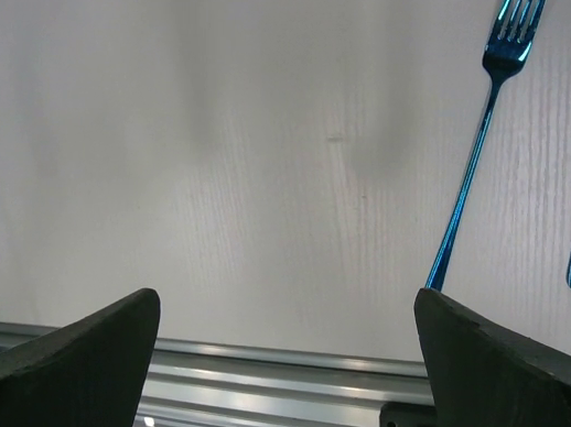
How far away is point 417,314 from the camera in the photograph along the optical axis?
148mm

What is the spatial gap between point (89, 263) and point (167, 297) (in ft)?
0.274

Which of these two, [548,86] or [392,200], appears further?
[392,200]

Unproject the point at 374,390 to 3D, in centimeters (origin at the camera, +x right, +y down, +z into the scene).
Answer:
(7.2, 14.4, 34.1)

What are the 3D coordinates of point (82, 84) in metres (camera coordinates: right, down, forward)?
(-0.163, -0.103, 0.352)

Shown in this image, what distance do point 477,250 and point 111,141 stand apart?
0.294 m

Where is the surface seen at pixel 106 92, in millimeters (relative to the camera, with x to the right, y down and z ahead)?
(-141, -95, 348)

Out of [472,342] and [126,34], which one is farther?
[126,34]

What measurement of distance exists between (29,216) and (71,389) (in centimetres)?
37.9

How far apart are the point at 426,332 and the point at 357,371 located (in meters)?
0.229

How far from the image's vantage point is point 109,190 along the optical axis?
373 millimetres

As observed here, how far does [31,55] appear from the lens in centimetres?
36.0

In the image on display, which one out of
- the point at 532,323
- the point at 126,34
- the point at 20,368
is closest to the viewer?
the point at 20,368

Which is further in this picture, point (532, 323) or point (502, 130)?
point (532, 323)

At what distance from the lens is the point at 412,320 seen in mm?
317

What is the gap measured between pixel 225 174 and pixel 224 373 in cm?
18.4

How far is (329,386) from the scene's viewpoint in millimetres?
355

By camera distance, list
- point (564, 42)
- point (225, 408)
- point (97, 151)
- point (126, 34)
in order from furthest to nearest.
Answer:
point (225, 408), point (97, 151), point (126, 34), point (564, 42)

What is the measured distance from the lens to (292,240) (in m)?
0.331

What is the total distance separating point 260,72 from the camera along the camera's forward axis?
0.305 m

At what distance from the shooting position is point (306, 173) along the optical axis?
313mm

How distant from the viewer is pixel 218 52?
1.019 ft

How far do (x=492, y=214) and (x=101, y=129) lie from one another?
30.4 cm
